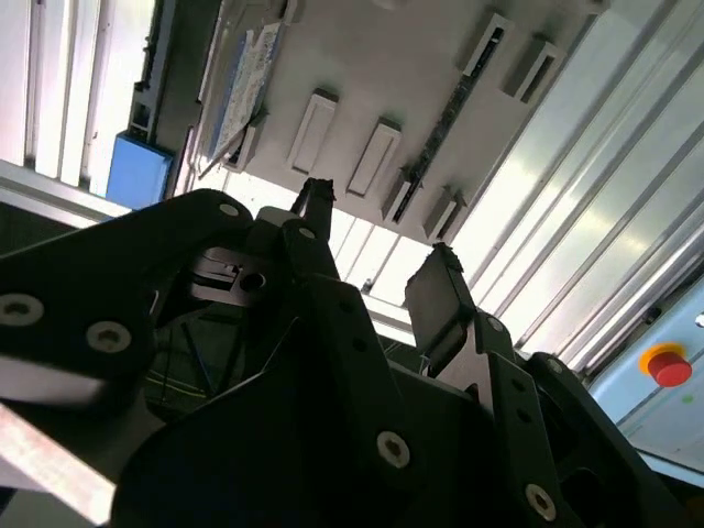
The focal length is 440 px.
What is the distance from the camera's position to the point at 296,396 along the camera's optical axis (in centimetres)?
7.5

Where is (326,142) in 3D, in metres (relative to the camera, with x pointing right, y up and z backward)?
(-0.016, 0.083, -0.303)

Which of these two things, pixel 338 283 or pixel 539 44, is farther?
pixel 539 44

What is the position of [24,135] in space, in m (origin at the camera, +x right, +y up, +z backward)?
(-0.235, 0.091, -0.312)

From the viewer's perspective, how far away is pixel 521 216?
34.2cm

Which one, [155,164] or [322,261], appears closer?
[322,261]

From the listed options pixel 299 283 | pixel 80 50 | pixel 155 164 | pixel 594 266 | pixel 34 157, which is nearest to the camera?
pixel 299 283

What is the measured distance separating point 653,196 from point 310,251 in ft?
1.09

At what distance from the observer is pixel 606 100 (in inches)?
11.65

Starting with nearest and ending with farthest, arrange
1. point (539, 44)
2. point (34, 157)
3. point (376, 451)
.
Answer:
point (376, 451), point (539, 44), point (34, 157)

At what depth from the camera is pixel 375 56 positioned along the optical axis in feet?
0.90

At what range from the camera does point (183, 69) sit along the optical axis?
0.14 metres

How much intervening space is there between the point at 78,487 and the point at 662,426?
1.692ft

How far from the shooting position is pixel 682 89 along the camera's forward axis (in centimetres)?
29.1

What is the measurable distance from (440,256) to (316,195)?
0.152ft

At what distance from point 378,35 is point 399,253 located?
0.16 metres

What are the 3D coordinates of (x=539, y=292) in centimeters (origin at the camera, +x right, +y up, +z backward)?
(16.5, -2.6, -37.8)

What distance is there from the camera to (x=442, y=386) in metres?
0.09

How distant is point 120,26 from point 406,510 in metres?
0.32

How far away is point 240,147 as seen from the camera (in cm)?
27.2

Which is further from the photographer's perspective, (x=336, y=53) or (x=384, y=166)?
(x=384, y=166)

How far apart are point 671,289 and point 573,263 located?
9.5cm

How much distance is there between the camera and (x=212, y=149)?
0.20m
